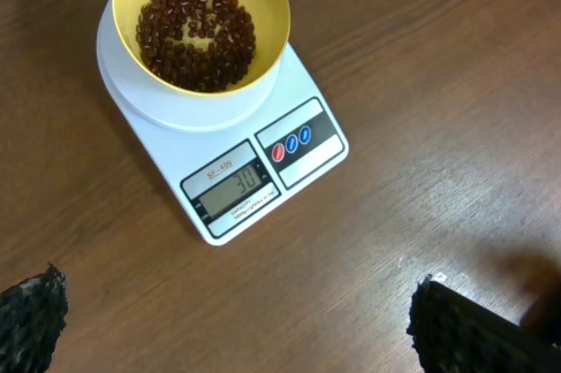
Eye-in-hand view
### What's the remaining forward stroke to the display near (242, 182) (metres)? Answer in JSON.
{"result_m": 0.203}

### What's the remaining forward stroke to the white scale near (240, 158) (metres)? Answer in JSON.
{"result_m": 0.209}

